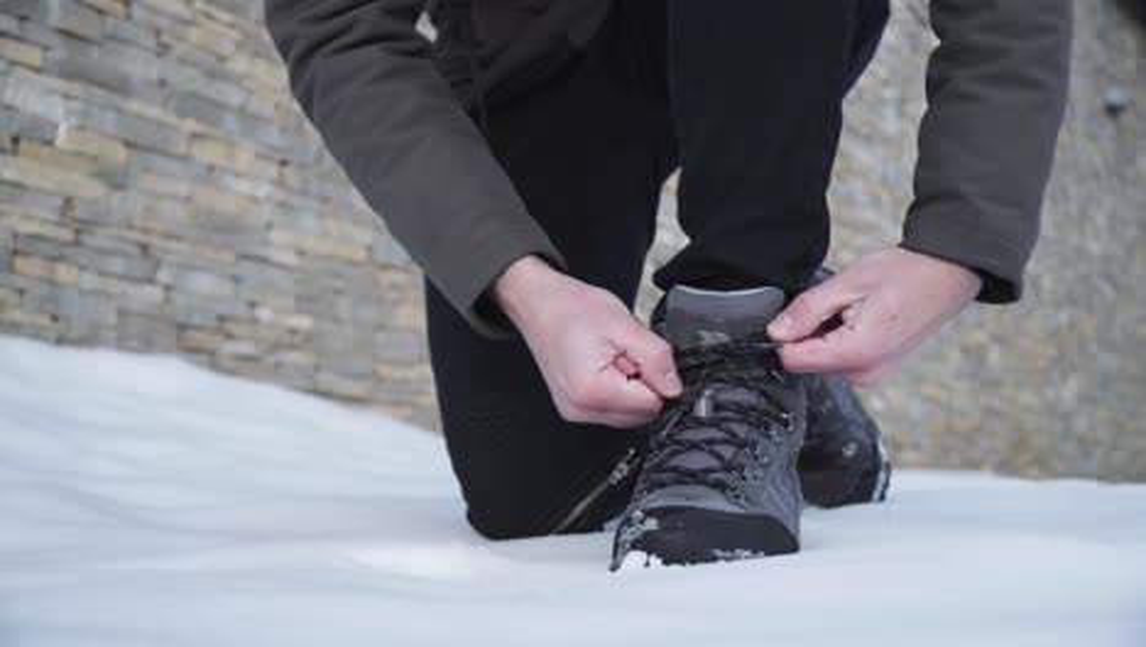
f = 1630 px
the black hiking boot at (721, 439) observed depth ... 41.5in
the jacket cuff at (488, 273) observed depth ... 40.8in
the boot sole at (704, 537) observed depth ... 39.0in
estimated width of the black hiking boot at (721, 439) ... 3.8in
